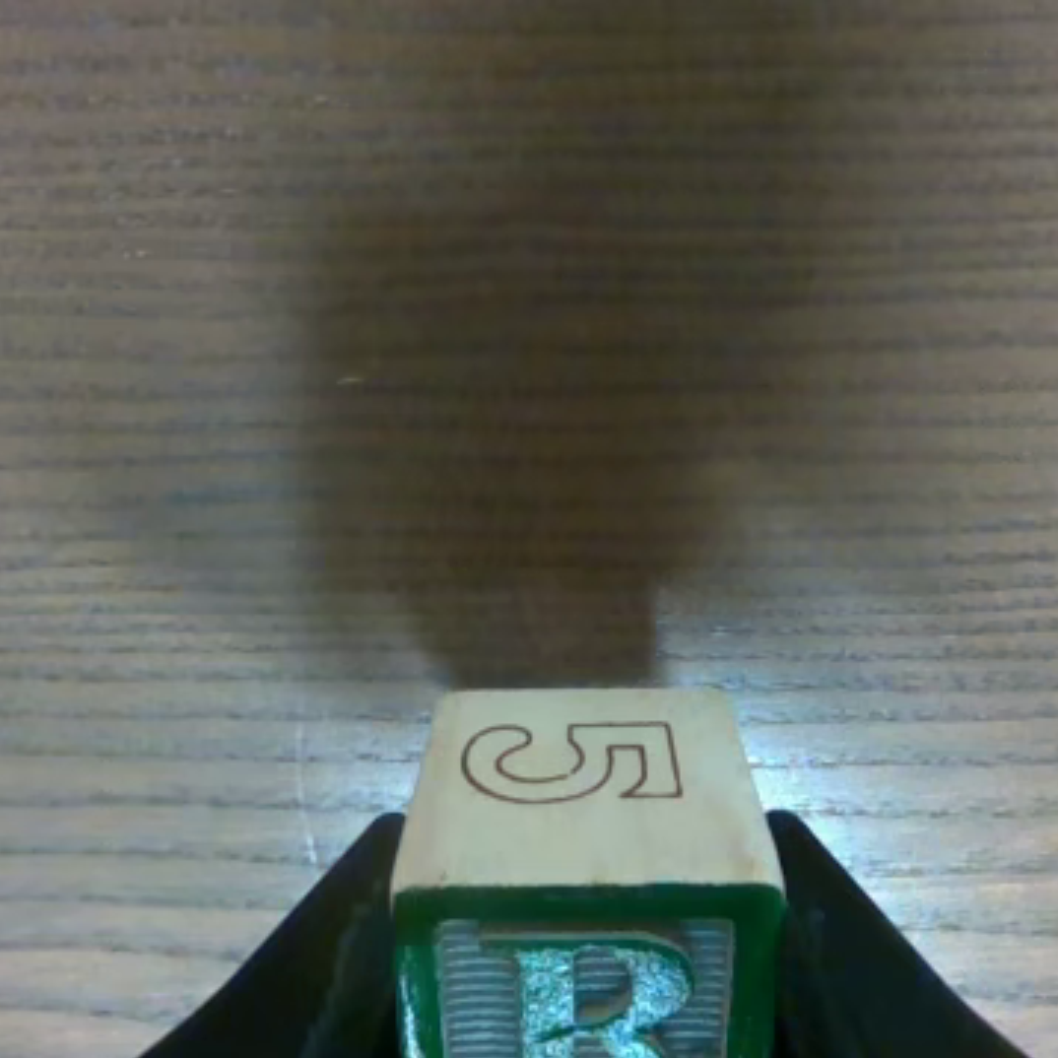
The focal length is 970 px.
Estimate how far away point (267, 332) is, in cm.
12.1
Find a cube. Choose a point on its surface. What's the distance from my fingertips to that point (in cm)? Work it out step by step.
Where the fingertips would meet: at (559, 873), depth ≈ 9.5 cm
Cube: at (583, 876), depth ≈ 7.2 cm
Ahead = object depth - fingertip depth = 7.2 - 9.5 = -2.3 cm
Right of the fingertips ≈ 0.2 cm
Down from the fingertips ≈ -0.8 cm
Straight-line distance = √(ahead² + right² + down²) = √((-2.3)² + 0.2² + (-0.8)²) = 2.4 cm
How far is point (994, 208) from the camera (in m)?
0.120
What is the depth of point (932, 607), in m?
0.128
